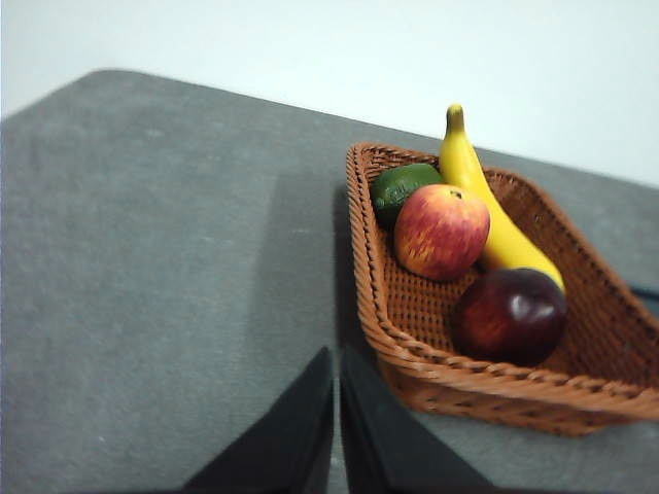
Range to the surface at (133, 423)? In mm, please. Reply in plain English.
The camera sees the surface at (133, 423) at a depth of 222 millimetres.
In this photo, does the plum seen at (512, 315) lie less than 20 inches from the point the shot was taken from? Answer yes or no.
yes
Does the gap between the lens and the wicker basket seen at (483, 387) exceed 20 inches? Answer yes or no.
no
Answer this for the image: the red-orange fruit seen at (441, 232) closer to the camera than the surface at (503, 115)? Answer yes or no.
yes
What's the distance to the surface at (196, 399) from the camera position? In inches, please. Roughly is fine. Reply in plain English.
Seen from the camera, the surface at (196, 399) lies at a depth of 9 inches.
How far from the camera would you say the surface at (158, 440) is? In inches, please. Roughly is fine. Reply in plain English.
In this image, the depth of the surface at (158, 440) is roughly 9 inches.
